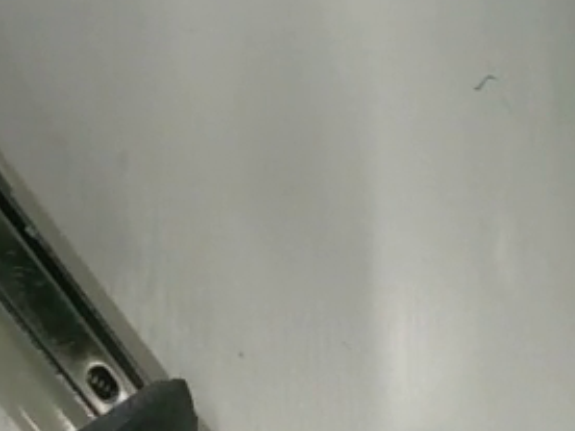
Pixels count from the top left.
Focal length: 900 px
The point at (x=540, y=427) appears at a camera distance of 31.2 centimeters.
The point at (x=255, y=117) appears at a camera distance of 25.5 centimeters.
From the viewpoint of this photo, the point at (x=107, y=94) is 23.6 centimeters away.
